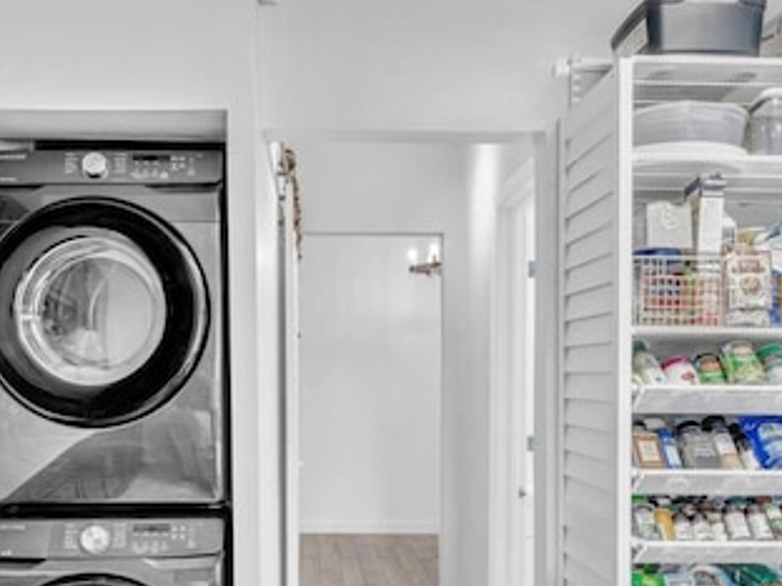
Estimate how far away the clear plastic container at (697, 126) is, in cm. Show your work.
Edges: (633, 123), (746, 123)
Actual size ≈ 26.7 cm
Apparent size = 746 - 633 = 113 px
Focal length ≈ 1020 px
Distance from the camera = focal length × actual size / apparent size = 1020 × 26.7 / 113 = 241.0 cm
